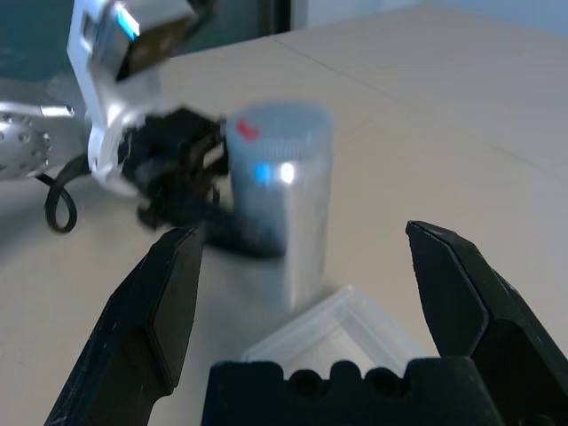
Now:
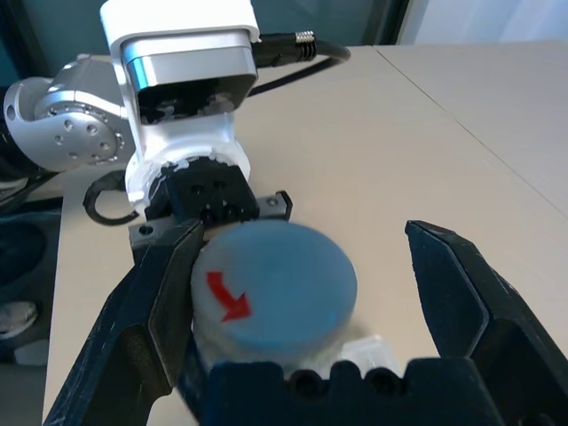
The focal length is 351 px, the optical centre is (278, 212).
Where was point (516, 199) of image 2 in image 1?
[438, 138]
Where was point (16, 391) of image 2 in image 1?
out of view
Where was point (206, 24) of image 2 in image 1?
out of view
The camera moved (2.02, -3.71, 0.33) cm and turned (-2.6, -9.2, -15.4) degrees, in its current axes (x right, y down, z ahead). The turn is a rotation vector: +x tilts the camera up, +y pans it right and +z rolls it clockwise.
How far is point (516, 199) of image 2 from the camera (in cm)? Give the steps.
Same point in image 1: (438, 138)
Lens distortion: small
Corrected for the turn = (438, 138) rotated by (2.6, 9.2, 15.4) degrees = (532, 172)
Disparity in y = 172 − 199 = -27 px
Pixels from centre = 172 − 212 = -40 px
Depth = (focal length × move down − pixels from centre × move ahead) ÷ disparity = (351 × (-3.71) − (-40) × 0.33) ÷ (-27) = (-1302.21 − (-13.2)) ÷ (-27) = -1289.01 ÷ (-27) = 47.7 cm
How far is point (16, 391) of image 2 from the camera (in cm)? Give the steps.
Same point in image 1: out of view, so can't triangulate
Depth ≈ 43.2 cm
